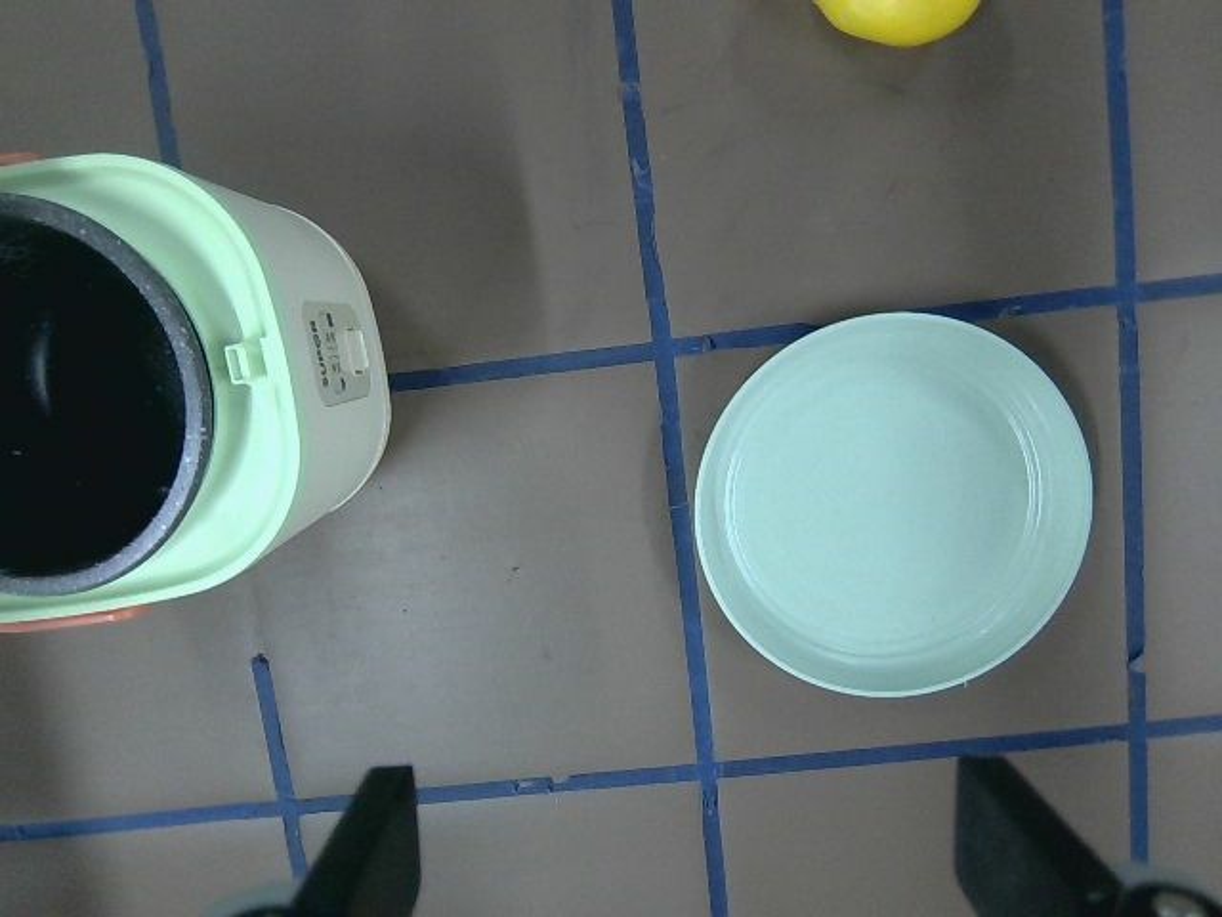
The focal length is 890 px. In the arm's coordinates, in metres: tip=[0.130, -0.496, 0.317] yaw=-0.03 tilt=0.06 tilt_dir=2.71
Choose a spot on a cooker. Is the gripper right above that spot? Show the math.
Cooker: pixel (325, 411)
Going straight down, the gripper lands at: (669, 510)
Offset right in the image: about -0.137 m
Offset up in the image: about 0.062 m
Image right, in the arm's axes = (cos(yaw), sin(yaw)) = (cos(-0.03), sin(-0.03)) = (1.000, -0.030)
Image up, in the arm's axes = (-sin(yaw), cos(yaw)) = (0.030, 1.000)
Move = offset right * image right + offset up * image up = -0.137 * (1.000, -0.030) + 0.062 * (0.030, 1.000) = (-0.135, 0.066) m
Target = tip + move = (0.130, -0.496) + (-0.135, 0.066) = (-0.005, -0.430) m
Distance to move = sqrt((-0.135)^2 + 0.066^2) = 0.150 m
Lined up (within 0.02 m)? 0.150 >= 0.02, so no
